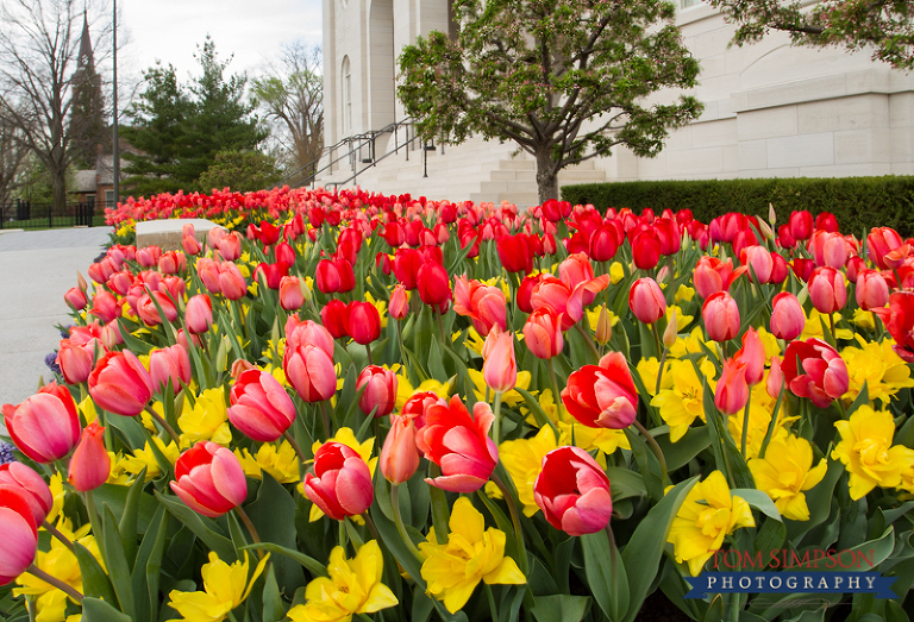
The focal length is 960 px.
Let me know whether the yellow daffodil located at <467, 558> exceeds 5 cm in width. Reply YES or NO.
YES.

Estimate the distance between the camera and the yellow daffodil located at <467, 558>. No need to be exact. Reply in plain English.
It's roughly 76 cm from the lens.

